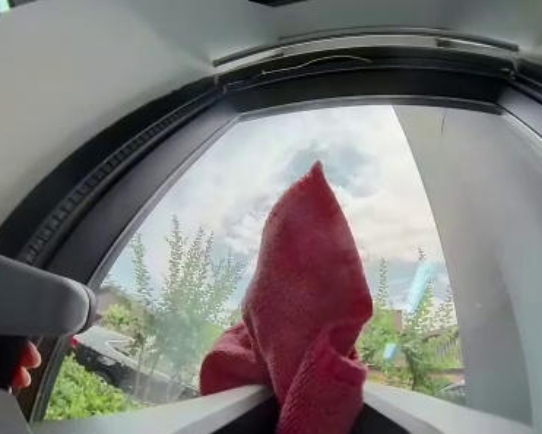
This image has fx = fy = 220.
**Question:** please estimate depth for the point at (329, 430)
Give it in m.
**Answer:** 0.05

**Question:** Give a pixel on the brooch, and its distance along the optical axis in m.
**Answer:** Not visible

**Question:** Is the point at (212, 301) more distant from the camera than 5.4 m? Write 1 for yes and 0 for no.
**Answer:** 0

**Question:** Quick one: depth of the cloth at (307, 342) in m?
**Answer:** 0.07

